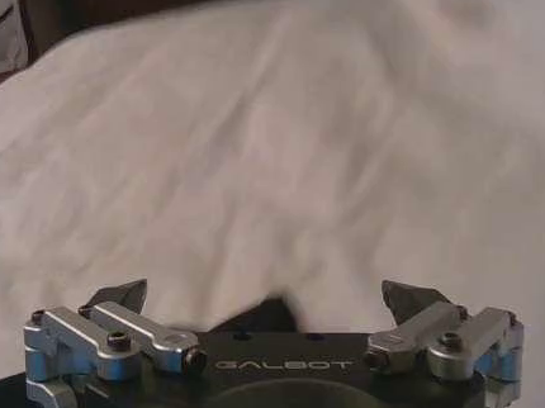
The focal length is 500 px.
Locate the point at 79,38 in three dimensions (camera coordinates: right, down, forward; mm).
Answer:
(-609, -522, 1499)

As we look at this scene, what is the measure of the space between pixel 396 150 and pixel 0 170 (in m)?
0.50

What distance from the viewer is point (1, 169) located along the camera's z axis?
2.066ft

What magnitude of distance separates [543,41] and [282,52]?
0.35 metres

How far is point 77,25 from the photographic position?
3134mm

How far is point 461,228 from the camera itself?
13.58 inches

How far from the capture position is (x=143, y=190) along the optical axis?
51.1cm

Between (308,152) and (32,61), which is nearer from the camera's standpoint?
(308,152)

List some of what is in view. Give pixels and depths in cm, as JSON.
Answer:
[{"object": "clothes", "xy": [268, 314], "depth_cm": 26.9}]

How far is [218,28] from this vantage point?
1.09m

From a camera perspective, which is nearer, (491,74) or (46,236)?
(46,236)

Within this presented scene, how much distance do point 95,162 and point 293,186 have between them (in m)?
0.28

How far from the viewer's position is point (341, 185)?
1.383ft

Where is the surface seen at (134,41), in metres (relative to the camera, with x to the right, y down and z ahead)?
(-0.343, -0.408, 1.199)

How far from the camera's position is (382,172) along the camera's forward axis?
16.75 inches

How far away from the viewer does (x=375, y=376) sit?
0.13m

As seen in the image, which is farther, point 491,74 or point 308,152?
point 491,74

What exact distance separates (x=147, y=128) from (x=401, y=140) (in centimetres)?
33.6
